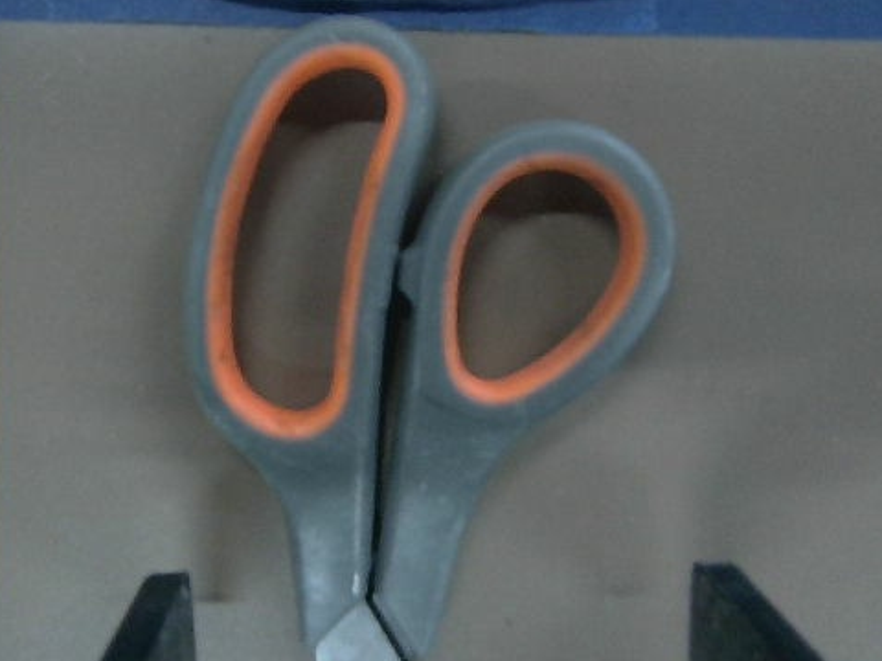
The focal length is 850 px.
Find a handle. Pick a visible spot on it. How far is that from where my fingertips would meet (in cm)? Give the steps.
Where the fingertips would meet: pixel (436, 589), depth ≈ 16.0 cm
Handle: pixel (315, 452), depth ≈ 14.1 cm
Forward = object depth − fingertip depth = 14.1 − 16.0 = -1.9 cm
Right of the fingertips ≈ -2.2 cm
Down from the fingertips ≈ -3.0 cm
Distance = √(forward² + right² + down²) = √((-1.9)² + (-2.2)² + (-3.0)²) = 4.2 cm
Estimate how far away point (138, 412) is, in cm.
15.2
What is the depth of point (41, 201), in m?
0.148
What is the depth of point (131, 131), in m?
0.148
